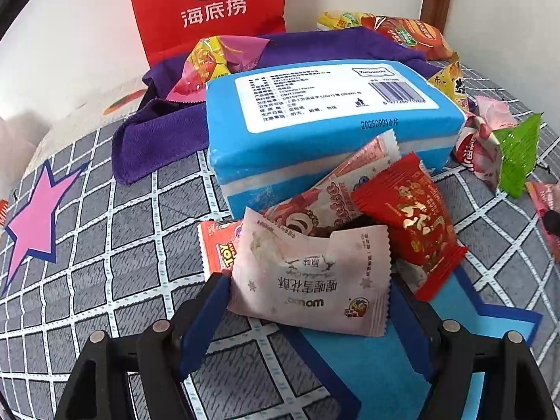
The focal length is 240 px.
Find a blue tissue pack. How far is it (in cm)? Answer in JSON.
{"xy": [282, 125], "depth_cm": 10.5}
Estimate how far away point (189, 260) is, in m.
0.125
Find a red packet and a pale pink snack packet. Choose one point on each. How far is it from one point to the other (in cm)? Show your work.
Red packet: at (401, 197), depth ≈ 11.4 cm
Pale pink snack packet: at (291, 277), depth ≈ 9.7 cm
Gap across the image ≈ 6.3 cm
Depth gap = 11.4 - 9.7 = 1.7 cm
Total distance = √(gap across the image² + depth gap²) = √(6.3² + 1.7²) = 6.5 cm
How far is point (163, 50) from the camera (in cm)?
25.6
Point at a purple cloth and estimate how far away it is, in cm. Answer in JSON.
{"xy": [163, 133], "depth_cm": 15.5}
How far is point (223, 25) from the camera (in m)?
0.266
